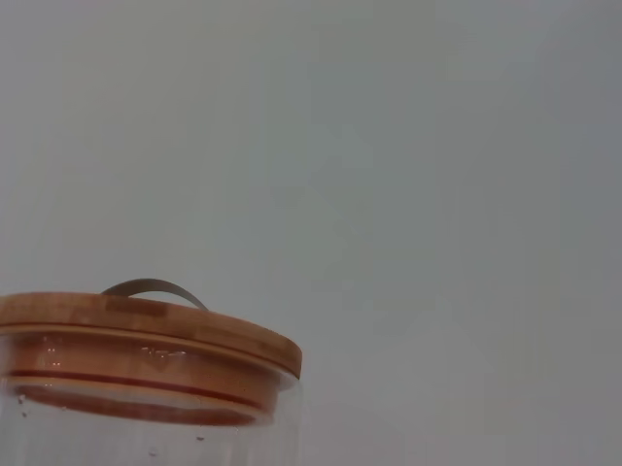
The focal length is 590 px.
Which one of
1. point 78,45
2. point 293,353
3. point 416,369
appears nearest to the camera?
point 293,353

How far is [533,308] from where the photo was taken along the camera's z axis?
407mm

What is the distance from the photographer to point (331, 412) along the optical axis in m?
0.40

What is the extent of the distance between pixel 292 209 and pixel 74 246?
0.17 m

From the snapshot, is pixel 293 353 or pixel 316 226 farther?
pixel 316 226

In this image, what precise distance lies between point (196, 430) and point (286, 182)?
222 mm

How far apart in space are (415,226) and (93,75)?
0.977 feet

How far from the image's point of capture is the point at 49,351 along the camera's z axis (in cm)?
23.2

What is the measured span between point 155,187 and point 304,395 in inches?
8.04

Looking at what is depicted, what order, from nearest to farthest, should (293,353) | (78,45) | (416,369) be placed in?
(293,353) → (416,369) → (78,45)

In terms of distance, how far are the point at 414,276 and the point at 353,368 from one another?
0.08 m

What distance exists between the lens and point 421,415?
15.45 inches

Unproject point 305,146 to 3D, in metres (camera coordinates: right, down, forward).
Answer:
(-0.010, -0.073, 0.480)

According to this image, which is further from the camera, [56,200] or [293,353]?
[56,200]

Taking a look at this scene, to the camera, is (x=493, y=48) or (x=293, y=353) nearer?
(x=293, y=353)

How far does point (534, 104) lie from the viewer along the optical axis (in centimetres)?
46.2

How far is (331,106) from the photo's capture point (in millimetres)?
489

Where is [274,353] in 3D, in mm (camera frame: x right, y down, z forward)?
(-19, 52, 256)

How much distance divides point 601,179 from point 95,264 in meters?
0.38

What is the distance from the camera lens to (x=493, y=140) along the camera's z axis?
0.46 m

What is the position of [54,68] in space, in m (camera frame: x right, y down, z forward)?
(-0.220, -0.140, 0.497)

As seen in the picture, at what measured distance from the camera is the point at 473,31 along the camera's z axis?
0.49m

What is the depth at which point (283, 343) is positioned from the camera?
0.26 meters
